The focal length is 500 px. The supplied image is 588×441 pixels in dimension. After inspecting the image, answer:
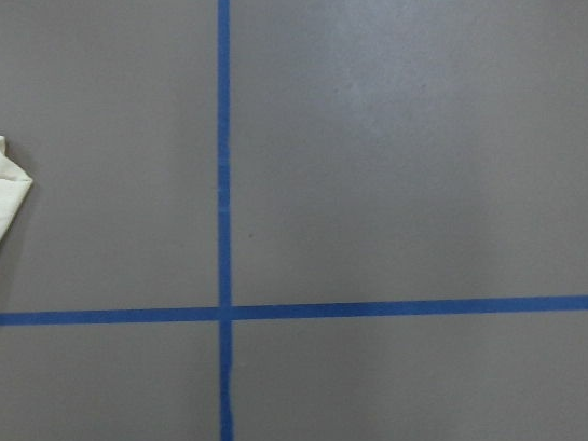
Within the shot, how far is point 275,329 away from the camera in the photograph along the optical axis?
1.200ft

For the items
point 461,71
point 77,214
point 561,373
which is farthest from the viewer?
point 77,214

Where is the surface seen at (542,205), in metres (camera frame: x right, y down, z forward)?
(0.176, -0.011, 0.354)

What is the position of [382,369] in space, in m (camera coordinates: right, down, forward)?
(0.062, 0.104, 0.353)

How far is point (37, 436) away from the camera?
37.7 cm

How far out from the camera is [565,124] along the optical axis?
1.178 ft

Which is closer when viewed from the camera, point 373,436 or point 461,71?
point 373,436

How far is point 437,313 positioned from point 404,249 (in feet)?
0.16

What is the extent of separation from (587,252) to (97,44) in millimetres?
413

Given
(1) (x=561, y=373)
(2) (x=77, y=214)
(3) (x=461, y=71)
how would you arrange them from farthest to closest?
(2) (x=77, y=214) > (3) (x=461, y=71) > (1) (x=561, y=373)

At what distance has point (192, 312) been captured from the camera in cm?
37.5

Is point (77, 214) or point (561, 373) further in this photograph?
point (77, 214)

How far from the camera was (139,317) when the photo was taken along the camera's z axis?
0.38 m

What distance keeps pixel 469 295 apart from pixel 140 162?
0.881 ft

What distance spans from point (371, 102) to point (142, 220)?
19.9 centimetres

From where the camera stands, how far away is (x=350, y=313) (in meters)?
0.36

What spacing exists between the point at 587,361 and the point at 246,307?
23.5cm

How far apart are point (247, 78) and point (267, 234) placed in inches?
5.00

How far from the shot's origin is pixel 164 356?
0.37 meters

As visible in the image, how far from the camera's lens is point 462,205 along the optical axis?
0.36 m

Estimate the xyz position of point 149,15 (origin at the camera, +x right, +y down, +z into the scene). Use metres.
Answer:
(-0.122, -0.173, 0.414)

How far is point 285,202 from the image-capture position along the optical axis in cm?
37.7

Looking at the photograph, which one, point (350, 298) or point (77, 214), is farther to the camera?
point (77, 214)
